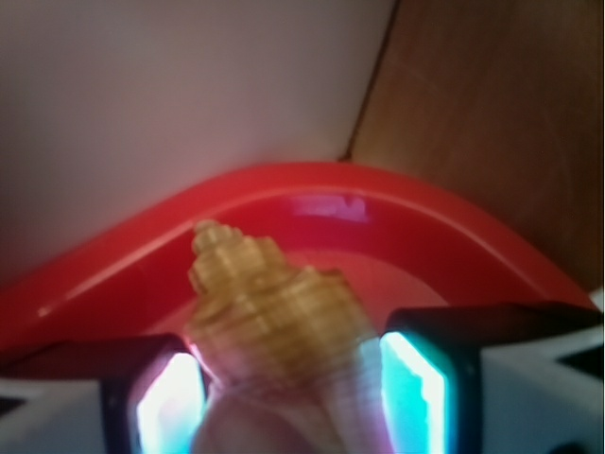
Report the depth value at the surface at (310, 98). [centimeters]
The camera is 7.4 centimeters from the surface at (310, 98).
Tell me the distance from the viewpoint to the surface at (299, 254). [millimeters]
Close to 81 millimeters.
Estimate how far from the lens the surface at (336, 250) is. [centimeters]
Its depth is about 8.2 centimeters.
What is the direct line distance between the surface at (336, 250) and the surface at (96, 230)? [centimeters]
Around 5.6 centimeters.
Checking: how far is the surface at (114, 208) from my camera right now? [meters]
Estimated at 0.062 meters.
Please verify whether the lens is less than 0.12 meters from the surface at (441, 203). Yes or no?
yes
